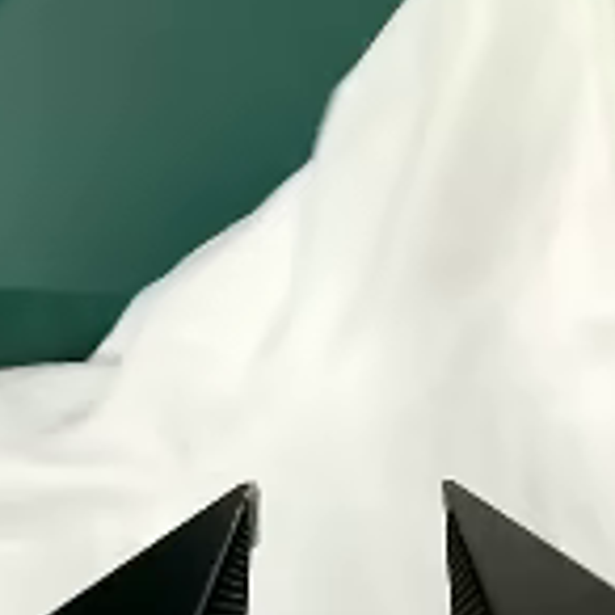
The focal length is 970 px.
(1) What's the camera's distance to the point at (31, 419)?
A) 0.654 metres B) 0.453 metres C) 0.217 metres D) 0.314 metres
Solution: B)
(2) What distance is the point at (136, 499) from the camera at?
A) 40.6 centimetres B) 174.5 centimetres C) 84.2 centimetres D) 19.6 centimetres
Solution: A)
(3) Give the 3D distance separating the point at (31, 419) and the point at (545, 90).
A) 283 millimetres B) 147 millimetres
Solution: A)
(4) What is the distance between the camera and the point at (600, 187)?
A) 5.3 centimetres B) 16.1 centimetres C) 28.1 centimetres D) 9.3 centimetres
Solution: C)
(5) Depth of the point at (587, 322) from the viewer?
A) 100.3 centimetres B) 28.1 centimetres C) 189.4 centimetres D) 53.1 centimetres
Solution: B)
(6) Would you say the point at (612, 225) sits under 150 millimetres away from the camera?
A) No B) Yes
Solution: A)
